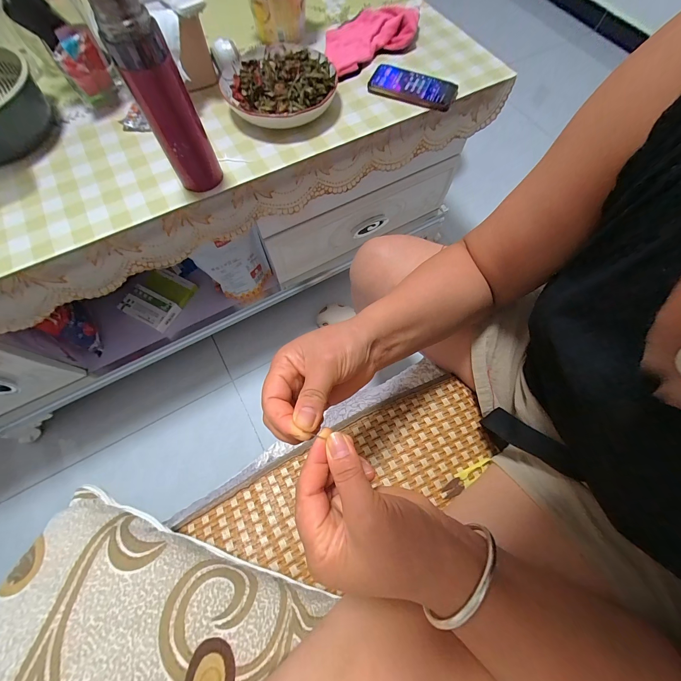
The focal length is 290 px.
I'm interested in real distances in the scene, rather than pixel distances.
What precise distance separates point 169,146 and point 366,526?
20.87 inches

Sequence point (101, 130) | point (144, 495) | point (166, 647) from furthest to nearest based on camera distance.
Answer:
1. point (144, 495)
2. point (101, 130)
3. point (166, 647)

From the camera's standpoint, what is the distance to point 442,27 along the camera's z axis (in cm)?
69.0

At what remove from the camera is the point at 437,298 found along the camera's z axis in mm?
310

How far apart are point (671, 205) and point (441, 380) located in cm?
29.9

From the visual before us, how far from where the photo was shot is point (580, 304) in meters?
0.248

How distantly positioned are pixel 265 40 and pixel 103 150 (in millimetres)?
444

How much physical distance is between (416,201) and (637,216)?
72.4 centimetres

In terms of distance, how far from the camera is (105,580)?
0.884 feet

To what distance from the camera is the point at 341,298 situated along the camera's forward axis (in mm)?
1006

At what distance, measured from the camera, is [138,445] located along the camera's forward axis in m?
0.808

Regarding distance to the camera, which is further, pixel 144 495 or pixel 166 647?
pixel 144 495

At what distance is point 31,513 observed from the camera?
0.732 metres

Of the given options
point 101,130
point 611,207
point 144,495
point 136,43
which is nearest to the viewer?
point 611,207

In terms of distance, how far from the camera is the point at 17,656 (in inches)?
9.34

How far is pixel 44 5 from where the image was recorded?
1.572 ft

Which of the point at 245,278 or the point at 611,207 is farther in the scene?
the point at 245,278

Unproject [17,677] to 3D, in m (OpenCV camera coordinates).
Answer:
(-0.253, 0.264, 0.229)

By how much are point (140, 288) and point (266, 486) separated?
65.9 centimetres

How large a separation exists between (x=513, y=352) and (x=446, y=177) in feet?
2.118

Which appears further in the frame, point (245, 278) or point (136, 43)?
point (245, 278)

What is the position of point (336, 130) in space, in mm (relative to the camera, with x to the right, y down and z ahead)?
(-7, -393, 547)

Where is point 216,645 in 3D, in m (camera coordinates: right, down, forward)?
(-0.107, 0.265, 0.253)
